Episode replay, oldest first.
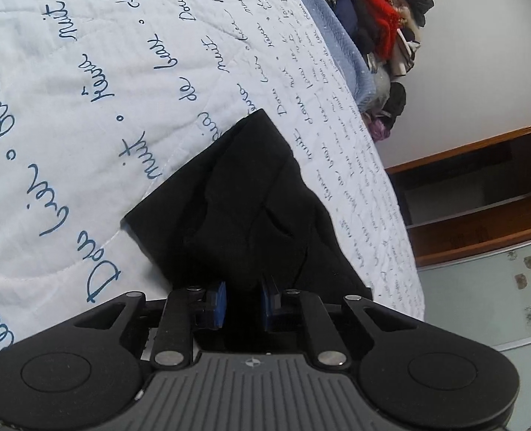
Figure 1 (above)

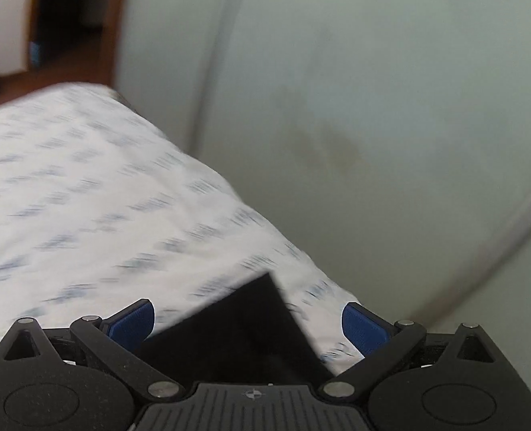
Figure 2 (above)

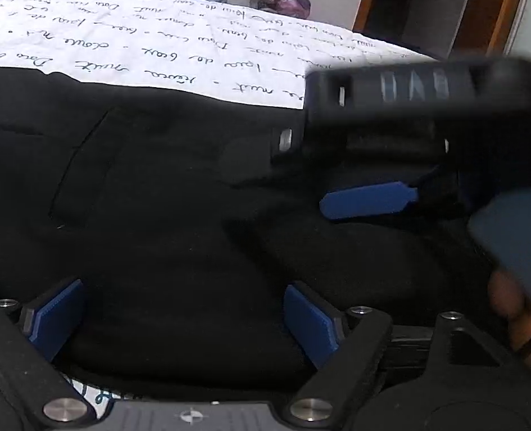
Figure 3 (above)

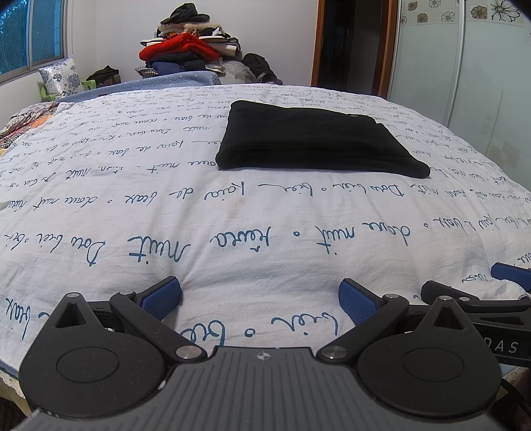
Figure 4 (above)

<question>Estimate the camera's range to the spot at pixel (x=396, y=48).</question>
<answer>Approx. 1160 mm</answer>
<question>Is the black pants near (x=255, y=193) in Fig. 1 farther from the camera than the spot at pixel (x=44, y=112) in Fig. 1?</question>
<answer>Yes</answer>
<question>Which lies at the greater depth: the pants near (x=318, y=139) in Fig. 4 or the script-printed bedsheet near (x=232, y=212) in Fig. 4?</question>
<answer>The pants</answer>
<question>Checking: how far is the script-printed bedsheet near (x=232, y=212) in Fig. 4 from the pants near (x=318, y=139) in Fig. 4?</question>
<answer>Approx. 141 mm</answer>
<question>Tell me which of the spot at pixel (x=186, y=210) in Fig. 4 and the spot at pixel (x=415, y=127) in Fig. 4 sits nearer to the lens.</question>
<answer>The spot at pixel (x=186, y=210) in Fig. 4</answer>
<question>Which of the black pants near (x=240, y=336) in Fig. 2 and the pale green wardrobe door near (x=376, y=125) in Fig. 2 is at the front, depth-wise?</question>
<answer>The black pants</answer>
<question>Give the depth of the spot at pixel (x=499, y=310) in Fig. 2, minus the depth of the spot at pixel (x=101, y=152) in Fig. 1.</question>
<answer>261 mm</answer>
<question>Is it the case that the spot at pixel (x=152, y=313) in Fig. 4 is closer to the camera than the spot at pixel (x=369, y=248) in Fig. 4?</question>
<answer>Yes</answer>
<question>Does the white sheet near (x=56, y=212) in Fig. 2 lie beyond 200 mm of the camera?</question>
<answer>Yes</answer>
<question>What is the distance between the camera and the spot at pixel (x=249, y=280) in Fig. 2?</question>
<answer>Approx. 287 mm</answer>
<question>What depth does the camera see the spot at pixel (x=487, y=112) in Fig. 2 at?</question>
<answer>Approx. 329 mm</answer>
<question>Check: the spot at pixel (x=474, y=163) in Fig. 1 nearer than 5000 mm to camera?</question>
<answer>Yes</answer>
